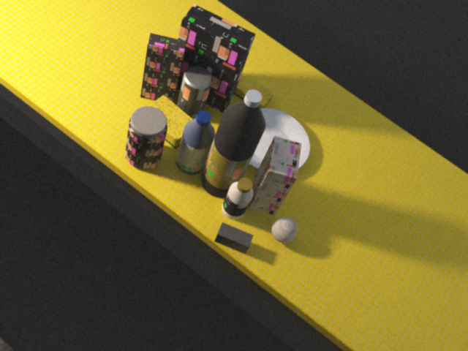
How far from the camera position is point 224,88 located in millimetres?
1352

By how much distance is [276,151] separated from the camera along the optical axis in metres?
1.186

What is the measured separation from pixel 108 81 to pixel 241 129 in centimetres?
46.0

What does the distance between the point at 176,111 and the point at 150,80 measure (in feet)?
0.307

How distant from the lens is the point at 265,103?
1441mm

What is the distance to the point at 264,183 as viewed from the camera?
1200 mm

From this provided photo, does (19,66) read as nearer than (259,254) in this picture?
No

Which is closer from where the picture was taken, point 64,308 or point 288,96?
point 64,308

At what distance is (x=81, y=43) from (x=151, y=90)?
0.769ft

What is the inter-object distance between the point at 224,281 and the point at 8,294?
0.803 meters

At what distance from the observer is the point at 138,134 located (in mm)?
1181

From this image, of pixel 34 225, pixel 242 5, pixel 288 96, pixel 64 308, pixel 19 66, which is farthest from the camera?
pixel 242 5

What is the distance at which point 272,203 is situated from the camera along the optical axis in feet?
4.130

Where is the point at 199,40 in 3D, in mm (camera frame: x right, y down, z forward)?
(-76, -296, 1266)

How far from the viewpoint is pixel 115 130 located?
4.344 ft

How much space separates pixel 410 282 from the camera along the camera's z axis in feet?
4.235

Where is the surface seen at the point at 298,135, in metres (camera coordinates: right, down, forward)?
(0.159, -0.098, 1.419)
